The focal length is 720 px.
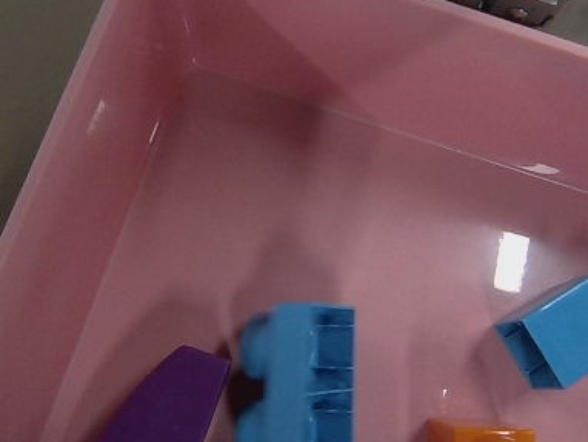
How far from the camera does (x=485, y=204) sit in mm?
325

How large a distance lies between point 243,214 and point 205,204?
0.017 meters

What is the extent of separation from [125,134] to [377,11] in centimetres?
10.8

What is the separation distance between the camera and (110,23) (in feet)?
0.741

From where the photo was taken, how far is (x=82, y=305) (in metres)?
0.289

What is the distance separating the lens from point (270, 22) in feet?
0.889

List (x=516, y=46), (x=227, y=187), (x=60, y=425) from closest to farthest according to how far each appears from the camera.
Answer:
1. (x=516, y=46)
2. (x=60, y=425)
3. (x=227, y=187)

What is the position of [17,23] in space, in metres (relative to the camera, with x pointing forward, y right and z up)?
(0.326, -0.126, 0.090)

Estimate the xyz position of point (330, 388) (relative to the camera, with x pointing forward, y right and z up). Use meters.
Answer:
(0.248, 0.012, -0.057)

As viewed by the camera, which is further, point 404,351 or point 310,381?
point 404,351

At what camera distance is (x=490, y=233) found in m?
0.322

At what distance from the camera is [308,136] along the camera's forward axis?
325 mm

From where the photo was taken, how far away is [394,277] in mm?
314

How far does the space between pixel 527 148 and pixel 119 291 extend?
0.185 m

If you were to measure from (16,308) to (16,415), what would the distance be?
51mm

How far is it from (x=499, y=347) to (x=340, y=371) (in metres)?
0.095

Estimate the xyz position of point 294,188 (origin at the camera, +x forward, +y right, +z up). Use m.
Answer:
(0.319, 0.000, 0.014)

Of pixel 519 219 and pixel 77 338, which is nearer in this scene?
pixel 77 338

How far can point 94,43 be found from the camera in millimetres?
223

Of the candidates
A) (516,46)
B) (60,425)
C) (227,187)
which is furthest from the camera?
(227,187)

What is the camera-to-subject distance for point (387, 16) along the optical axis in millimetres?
246

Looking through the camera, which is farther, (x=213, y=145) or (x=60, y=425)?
(x=213, y=145)

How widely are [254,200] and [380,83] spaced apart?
0.076 meters
